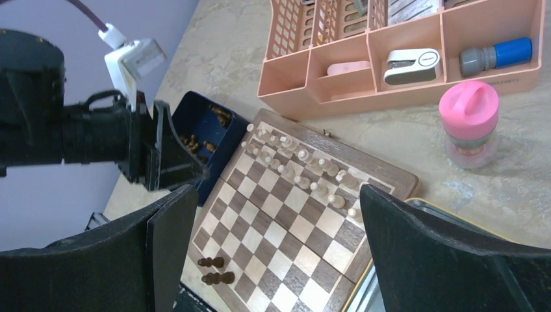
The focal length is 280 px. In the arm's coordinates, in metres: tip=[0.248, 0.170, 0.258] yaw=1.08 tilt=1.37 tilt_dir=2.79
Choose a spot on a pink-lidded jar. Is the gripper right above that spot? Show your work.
Pink-lidded jar: pixel (469, 102)
Where the gripper would land: (395, 244)
Offset right in the image ~ 0.102 m
Offset up in the image ~ 0.084 m
Image right, in the arm's axes = (cos(yaw), sin(yaw)) = (cos(1.08), sin(1.08)) = (0.471, 0.882)
Image up, in the arm's axes = (-sin(yaw), cos(yaw)) = (-0.882, 0.471)
Move = offset right * image right + offset up * image up = 0.102 * (0.471, 0.882) + 0.084 * (-0.882, 0.471) = (-0.026, 0.130) m
New position = tip + move = (0.248, 0.170) + (-0.026, 0.130) = (0.222, 0.300) m
Length of the move = sqrt((-0.026)**2 + 0.130**2) = 0.133 m
Lined up (within 0.02 m)? 0.133 >= 0.02, so no
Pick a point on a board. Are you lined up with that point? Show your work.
Board: pixel (290, 242)
Where the gripper would land: (395, 244)
Offset right in the image ~ -0.130 m
Offset up in the image ~ 0.011 m
Image right, in the arm's axes = (cos(yaw), sin(yaw)) = (cos(1.08), sin(1.08)) = (0.471, 0.882)
Image up, in the arm's axes = (-sin(yaw), cos(yaw)) = (-0.882, 0.471)
Move = offset right * image right + offset up * image up = -0.130 * (0.471, 0.882) + 0.011 * (-0.882, 0.471) = (-0.071, -0.109) m
New position = tip + move = (0.248, 0.170) + (-0.071, -0.109) = (0.177, 0.061) m
Length of the move = sqrt((-0.071)**2 + (-0.109)**2) = 0.130 m
Lined up (within 0.02 m)? 0.130 >= 0.02, so no
